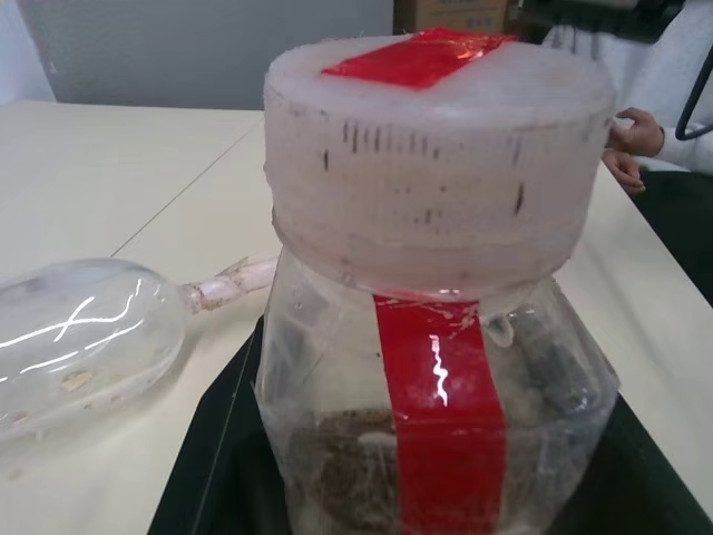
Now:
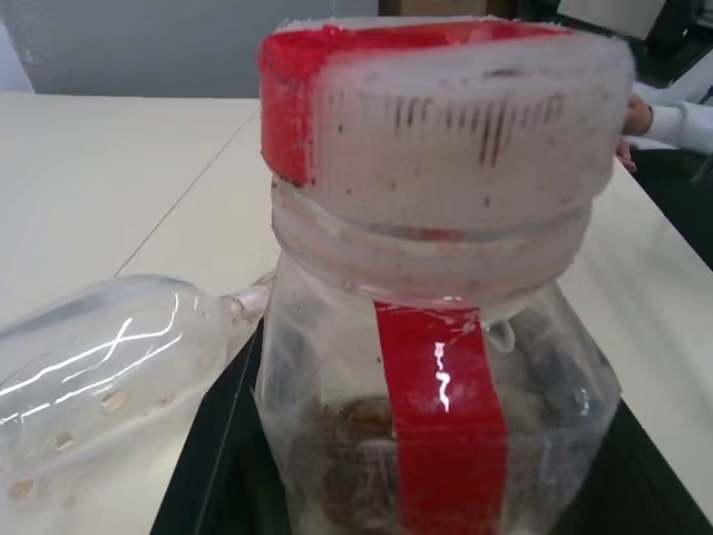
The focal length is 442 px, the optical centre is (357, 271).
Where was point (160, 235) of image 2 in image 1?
[153, 233]
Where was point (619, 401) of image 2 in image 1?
on the gripper
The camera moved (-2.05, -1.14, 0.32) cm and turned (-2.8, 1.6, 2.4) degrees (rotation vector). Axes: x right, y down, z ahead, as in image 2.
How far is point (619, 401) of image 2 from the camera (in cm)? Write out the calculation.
In image 1: it moves with the camera, so can't triangulate
Estimated depth ≈ 6.6 cm
